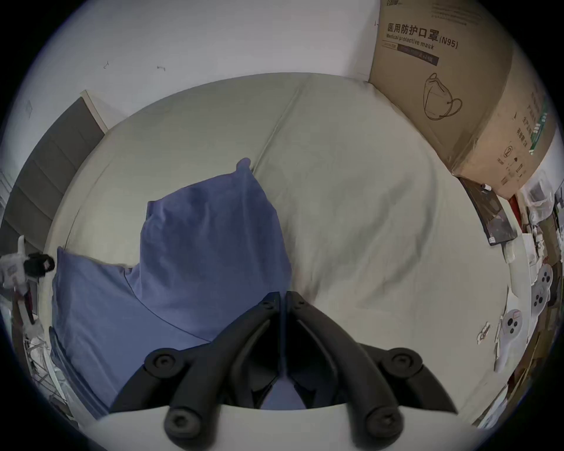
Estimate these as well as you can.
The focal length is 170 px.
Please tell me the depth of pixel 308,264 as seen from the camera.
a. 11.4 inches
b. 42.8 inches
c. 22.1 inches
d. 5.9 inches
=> d
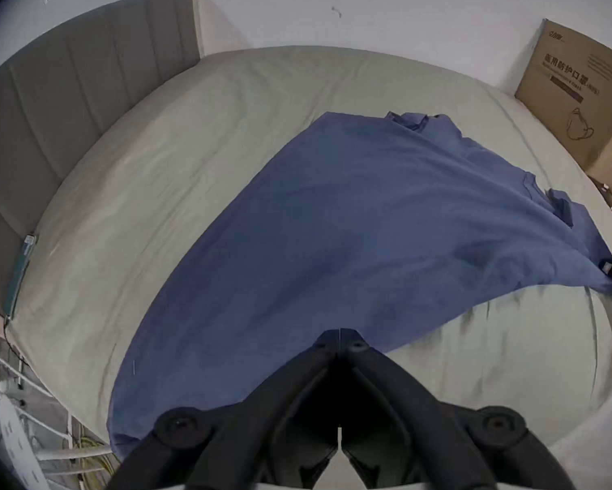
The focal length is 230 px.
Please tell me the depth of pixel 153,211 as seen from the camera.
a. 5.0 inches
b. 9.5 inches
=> b
